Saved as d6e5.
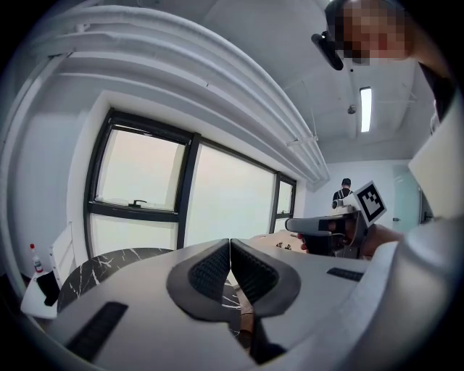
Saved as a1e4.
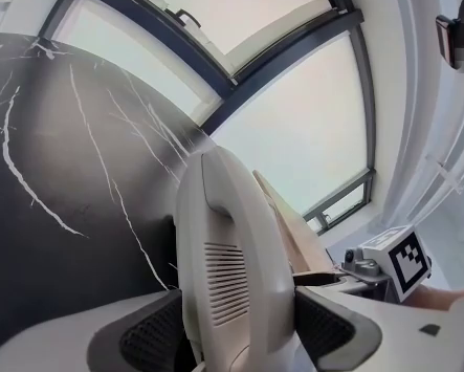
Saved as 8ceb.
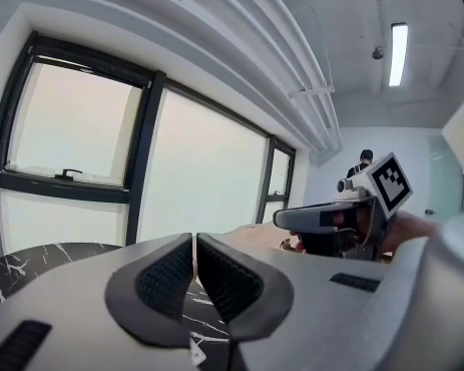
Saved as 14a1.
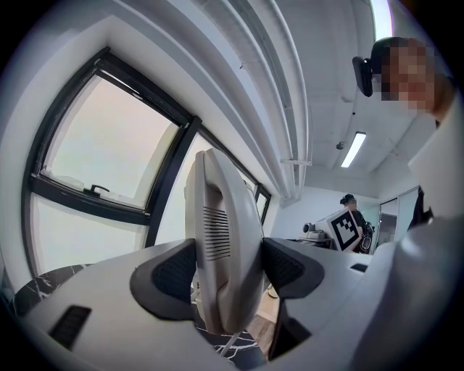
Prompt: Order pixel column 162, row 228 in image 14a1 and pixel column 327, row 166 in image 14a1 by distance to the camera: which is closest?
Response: Pixel column 162, row 228 in image 14a1 is nearer the lens.

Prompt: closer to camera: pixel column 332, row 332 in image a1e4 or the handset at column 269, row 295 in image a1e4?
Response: pixel column 332, row 332 in image a1e4

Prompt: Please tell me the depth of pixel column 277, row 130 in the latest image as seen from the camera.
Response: I'd say 0.95 metres.

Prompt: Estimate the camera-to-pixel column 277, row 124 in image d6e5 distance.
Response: 1.03 metres.

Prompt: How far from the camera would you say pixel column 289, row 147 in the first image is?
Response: The depth is 1.51 metres.

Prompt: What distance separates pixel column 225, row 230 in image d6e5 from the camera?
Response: I'd say 1.41 metres.

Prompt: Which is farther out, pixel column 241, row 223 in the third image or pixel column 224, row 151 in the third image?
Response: I'd go with pixel column 241, row 223 in the third image.

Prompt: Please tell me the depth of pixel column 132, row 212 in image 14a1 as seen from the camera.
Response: It's 0.59 metres away.

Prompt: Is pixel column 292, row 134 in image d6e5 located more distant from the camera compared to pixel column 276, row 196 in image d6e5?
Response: no

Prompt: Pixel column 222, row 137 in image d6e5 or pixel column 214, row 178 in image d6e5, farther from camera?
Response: Farther: pixel column 214, row 178 in image d6e5

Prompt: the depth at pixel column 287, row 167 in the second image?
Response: Somewhere near 1.29 metres.

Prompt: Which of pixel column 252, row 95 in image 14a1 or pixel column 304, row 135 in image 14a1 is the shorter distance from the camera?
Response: Pixel column 252, row 95 in image 14a1 is the nearer one.

